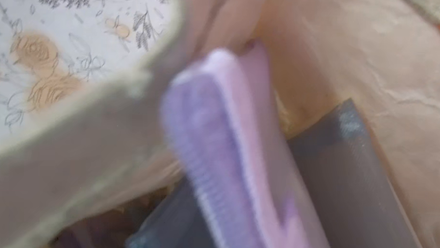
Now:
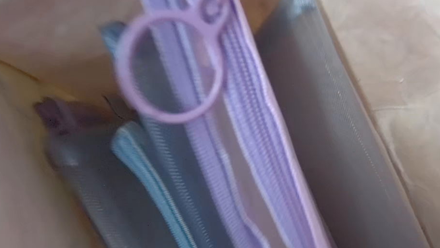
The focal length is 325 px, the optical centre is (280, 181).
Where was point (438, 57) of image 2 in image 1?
out of view
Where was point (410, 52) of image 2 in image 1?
out of view
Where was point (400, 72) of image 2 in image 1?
out of view
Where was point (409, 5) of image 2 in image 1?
out of view
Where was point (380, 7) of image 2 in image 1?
out of view
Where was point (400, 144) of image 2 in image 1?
out of view
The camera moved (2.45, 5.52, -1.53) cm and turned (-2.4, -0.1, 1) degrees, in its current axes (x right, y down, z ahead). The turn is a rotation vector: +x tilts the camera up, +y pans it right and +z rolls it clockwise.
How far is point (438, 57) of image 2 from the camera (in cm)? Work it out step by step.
Match in image 1: out of view, so can't triangulate
Depth: about 17.8 cm
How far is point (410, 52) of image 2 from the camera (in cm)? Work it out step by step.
Match in image 1: out of view, so can't triangulate
Depth: about 18.1 cm
